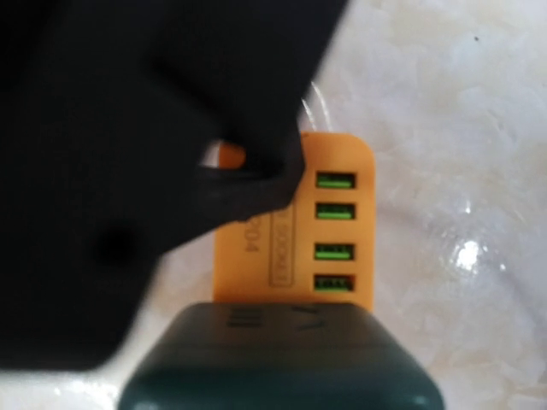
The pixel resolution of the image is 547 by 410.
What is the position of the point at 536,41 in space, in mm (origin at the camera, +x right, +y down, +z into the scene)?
(123, -76, 175)

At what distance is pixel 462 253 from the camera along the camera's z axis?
0.164m

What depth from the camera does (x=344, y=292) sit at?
4.94 inches

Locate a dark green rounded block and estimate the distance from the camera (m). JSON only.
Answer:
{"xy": [282, 359], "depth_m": 0.070}

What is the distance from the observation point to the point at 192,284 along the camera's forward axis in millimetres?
155

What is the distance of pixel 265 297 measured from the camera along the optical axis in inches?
4.88

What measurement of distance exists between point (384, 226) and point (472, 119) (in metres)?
0.060

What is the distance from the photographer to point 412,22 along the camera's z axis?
170mm

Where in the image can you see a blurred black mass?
[128,171]

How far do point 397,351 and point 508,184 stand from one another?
0.126 meters

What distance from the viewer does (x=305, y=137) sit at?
0.425ft

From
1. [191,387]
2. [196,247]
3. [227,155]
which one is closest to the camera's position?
[191,387]

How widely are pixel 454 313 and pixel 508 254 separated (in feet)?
0.114

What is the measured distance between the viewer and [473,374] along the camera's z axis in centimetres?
16.1

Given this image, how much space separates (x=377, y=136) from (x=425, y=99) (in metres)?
0.027

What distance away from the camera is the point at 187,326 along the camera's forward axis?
0.292ft

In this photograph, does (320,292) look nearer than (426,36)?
Yes

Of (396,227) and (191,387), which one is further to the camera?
(396,227)

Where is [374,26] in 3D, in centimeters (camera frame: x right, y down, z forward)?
(4.3, -7.3, 16.9)
